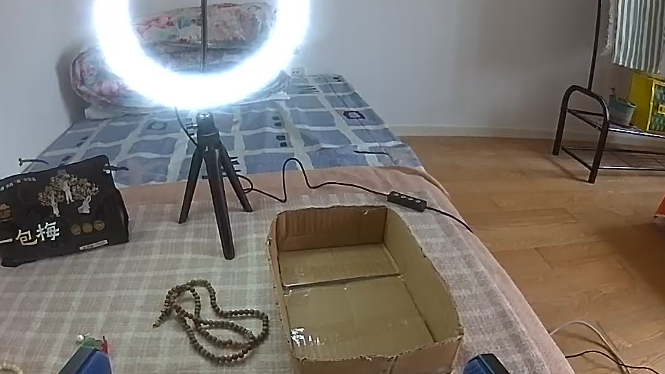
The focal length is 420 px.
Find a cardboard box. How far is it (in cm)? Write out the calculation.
Location: (368, 313)
Edge pixels: (279, 306), (444, 282)
Apparent span = sqrt((444 - 279)^2 + (306 - 282)^2) = 167 px
True span: about 19.4 cm
Distance from the camera = focal length * true span / apparent span = 420 * 19.4 / 167 = 48.8 cm
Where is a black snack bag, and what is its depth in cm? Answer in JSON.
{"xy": [63, 210], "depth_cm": 58.3}
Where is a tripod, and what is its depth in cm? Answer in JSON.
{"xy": [208, 145], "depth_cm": 58.4}
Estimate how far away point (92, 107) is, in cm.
128.5
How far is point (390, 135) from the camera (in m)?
1.069
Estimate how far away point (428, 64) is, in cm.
177.7
